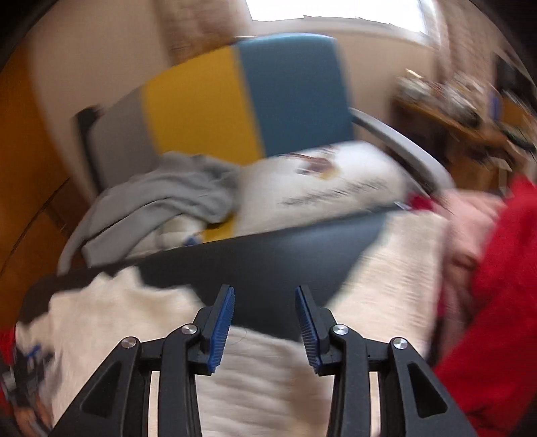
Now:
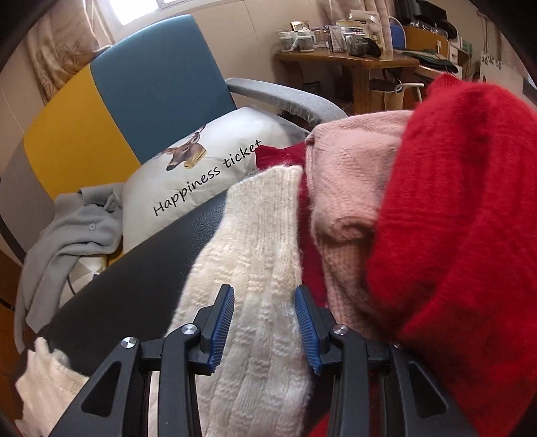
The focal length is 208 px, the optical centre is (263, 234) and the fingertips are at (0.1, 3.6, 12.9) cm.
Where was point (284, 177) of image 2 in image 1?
[434, 221]
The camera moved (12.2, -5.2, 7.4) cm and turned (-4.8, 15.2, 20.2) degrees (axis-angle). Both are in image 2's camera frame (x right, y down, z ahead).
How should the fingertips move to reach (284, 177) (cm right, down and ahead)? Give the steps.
Match in image 1: (434, 221)
Lens distortion: too large to triangulate
Depth by eye ≈ 15.0 cm
Right of the camera = (x - centre x) * depth / focal length = (284 - 263) * 15.0 / 208 = 1.5 cm
Down from the camera = (y - centre y) * depth / focal length = (177 - 234) * 15.0 / 208 = -4.1 cm
From the fingertips = (right, down, depth) - fingertips = (1.5, -4.1, 15.0) - (0.1, 3.6, 12.9) = (1.4, -7.7, 2.1) cm
Between the fingers? no
